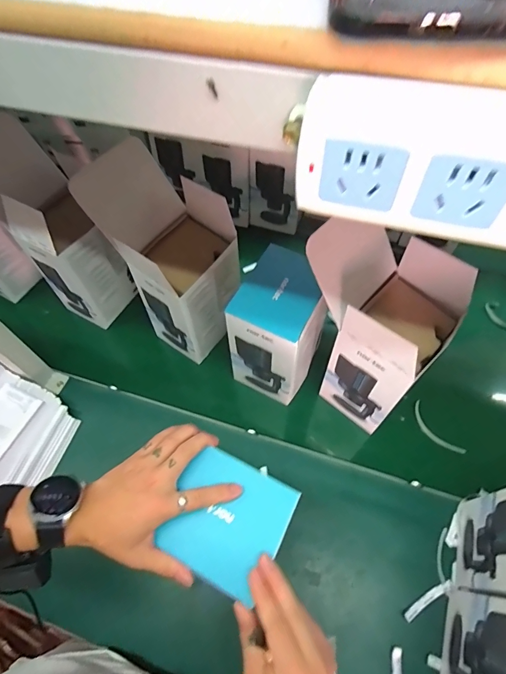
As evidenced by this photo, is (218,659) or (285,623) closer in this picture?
(285,623)

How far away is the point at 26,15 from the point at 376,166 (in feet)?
0.589

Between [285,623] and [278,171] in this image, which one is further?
[278,171]

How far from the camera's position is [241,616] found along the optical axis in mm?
368

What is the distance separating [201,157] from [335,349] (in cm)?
53.1

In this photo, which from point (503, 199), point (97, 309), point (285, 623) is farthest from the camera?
point (97, 309)

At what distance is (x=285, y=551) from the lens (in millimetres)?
592

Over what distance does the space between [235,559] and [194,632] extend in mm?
274

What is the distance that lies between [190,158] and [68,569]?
81.0 cm

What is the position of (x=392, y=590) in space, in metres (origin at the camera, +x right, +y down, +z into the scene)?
(0.202, 0.368, 0.577)

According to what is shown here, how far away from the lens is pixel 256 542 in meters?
0.400

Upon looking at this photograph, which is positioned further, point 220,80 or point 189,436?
point 189,436

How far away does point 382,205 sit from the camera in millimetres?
173

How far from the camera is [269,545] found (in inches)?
15.66

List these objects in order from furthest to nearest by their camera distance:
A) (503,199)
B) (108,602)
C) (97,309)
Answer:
(97,309), (108,602), (503,199)

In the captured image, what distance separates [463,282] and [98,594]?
709mm

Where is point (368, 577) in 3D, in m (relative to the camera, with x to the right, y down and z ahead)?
(0.173, 0.359, 0.592)

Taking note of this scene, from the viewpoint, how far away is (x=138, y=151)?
22.66 inches

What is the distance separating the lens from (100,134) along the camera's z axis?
1.011 metres

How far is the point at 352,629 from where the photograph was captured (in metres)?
0.556

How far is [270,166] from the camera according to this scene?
31.18 inches

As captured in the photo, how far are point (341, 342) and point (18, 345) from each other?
1.938 ft

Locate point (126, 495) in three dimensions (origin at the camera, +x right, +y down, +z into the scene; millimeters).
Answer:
(-124, 156, 381)
